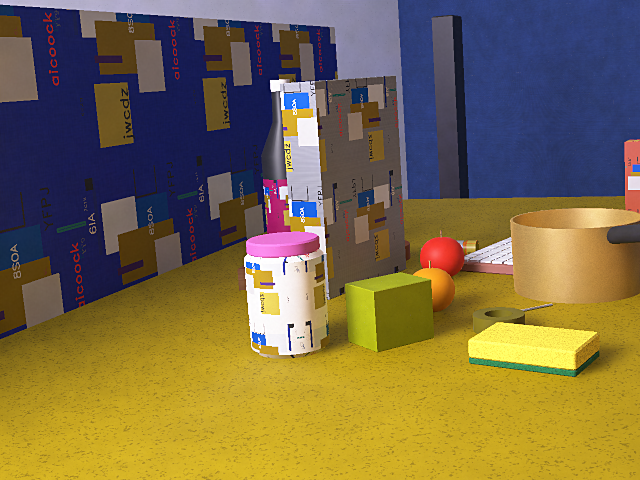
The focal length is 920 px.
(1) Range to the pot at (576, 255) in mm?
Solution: 1136
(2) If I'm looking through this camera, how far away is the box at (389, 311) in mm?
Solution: 1004
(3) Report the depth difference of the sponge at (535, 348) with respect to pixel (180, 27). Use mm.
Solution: -669
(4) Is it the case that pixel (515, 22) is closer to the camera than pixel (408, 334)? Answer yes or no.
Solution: No
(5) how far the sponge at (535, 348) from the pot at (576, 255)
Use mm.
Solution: 275
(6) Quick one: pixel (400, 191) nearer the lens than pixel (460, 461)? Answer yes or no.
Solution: No
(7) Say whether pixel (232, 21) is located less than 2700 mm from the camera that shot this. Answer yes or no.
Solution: Yes
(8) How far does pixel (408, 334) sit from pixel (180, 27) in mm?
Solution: 793
